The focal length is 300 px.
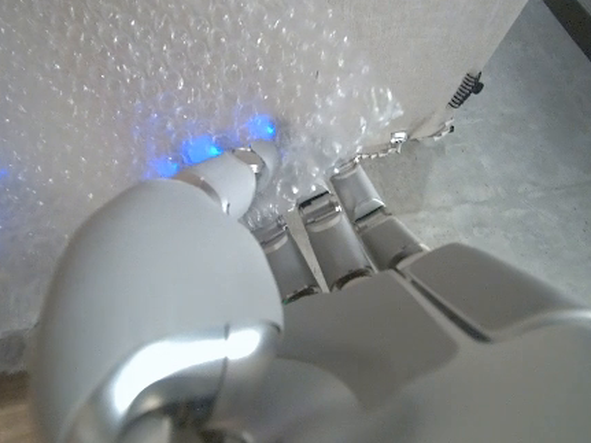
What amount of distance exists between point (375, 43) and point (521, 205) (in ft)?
2.310

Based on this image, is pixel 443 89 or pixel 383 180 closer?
pixel 443 89

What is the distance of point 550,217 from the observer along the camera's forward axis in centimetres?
100.6

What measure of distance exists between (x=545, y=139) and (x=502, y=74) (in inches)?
11.03

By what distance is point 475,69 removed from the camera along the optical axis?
81.8 cm

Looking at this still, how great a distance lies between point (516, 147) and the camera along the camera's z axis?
1.095m

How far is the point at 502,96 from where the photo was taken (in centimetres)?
117.3

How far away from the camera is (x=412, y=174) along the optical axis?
1.040 metres

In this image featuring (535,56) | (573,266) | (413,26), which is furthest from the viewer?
(535,56)

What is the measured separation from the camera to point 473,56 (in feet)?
2.568

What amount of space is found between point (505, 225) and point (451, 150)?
0.276m

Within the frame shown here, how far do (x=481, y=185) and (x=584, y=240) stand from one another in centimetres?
31.2

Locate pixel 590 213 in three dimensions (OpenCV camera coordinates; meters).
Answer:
(0.909, -0.024, 1.017)

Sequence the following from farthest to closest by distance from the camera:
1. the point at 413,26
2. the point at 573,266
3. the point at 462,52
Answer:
1. the point at 573,266
2. the point at 462,52
3. the point at 413,26

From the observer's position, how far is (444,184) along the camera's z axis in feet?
3.384

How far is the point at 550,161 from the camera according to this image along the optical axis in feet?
3.542

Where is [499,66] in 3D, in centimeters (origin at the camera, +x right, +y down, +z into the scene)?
(77.5, -54.6, 122.6)

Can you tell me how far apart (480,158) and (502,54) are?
18.89 inches

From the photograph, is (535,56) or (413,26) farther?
(535,56)

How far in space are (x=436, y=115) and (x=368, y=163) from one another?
23.6 cm

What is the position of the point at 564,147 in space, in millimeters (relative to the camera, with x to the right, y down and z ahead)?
(904, -231, 1102)

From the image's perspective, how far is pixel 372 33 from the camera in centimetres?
65.7
